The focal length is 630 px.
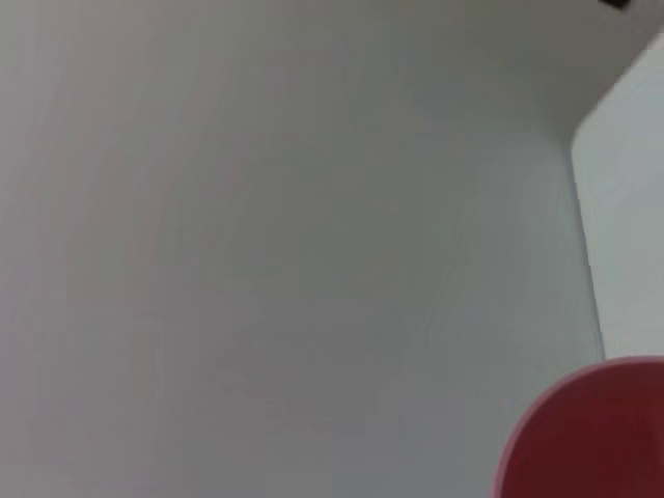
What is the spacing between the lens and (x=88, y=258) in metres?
0.456

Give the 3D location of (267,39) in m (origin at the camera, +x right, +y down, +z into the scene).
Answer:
(-0.058, -0.212, 0.637)

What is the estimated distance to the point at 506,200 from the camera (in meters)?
0.625

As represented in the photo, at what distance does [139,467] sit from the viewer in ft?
1.291

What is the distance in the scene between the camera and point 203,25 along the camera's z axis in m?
0.621

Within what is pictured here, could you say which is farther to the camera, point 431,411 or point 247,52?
point 247,52

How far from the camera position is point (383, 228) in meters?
0.548

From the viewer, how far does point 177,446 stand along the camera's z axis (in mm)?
401

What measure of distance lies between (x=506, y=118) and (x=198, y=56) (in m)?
0.338

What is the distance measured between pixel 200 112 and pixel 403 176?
0.193 meters

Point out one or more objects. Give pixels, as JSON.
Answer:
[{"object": "pink bowl", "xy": [591, 441]}]

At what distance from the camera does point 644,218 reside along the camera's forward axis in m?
0.550

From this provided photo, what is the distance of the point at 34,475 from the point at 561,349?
1.338 ft

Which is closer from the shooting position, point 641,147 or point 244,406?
point 244,406

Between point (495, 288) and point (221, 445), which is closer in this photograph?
point (221, 445)

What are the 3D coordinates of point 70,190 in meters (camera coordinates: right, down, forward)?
(-0.192, -0.046, 0.480)

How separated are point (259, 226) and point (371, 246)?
9.7 cm

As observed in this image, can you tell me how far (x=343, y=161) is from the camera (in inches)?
22.71
